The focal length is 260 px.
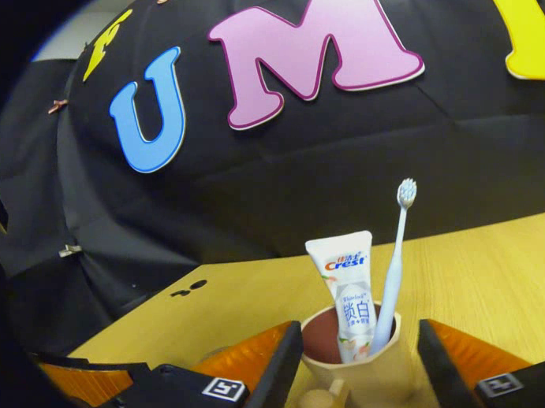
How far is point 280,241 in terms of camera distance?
1.893 feet

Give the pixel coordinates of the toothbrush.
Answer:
(395, 270)

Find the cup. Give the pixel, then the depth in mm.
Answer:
(366, 380), 105 mm

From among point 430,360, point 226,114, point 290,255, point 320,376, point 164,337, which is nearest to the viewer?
point 430,360

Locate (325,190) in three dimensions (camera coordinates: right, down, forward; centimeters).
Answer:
(9.7, -2.9, 46.0)

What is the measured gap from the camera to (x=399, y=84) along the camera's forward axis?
32.1 centimetres

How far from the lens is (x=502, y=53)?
0.205 m

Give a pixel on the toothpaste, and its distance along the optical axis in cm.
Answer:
(345,286), 15.6 cm

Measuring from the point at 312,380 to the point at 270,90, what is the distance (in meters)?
0.483

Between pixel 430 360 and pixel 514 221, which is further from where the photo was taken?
pixel 514 221

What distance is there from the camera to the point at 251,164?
501mm

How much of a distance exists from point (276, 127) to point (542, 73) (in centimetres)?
49.7

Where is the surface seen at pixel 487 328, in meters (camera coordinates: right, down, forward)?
(0.190, 0.137, 0.144)

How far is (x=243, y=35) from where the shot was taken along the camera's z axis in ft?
1.289

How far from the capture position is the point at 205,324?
389mm

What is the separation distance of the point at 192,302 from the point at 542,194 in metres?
0.752

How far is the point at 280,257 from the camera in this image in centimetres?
61.1

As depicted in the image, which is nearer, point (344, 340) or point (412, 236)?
point (344, 340)

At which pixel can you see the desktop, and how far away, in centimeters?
[544, 294], 12.7 centimeters

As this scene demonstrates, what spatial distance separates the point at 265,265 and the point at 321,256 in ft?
1.425

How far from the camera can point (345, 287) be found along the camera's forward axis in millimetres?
156
